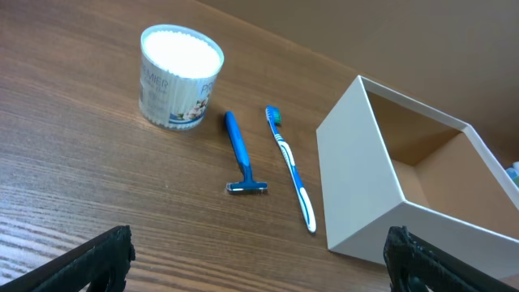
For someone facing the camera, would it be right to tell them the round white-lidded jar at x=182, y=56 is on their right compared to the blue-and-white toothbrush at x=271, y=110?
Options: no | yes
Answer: yes
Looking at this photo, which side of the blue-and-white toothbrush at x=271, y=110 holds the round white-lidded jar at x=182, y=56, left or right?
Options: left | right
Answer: left
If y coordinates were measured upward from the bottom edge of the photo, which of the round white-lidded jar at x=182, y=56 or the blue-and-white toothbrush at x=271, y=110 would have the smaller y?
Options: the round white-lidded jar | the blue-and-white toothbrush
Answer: the blue-and-white toothbrush
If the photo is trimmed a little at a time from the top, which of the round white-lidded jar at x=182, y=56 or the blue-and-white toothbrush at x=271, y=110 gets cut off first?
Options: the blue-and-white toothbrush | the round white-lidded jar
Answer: the round white-lidded jar
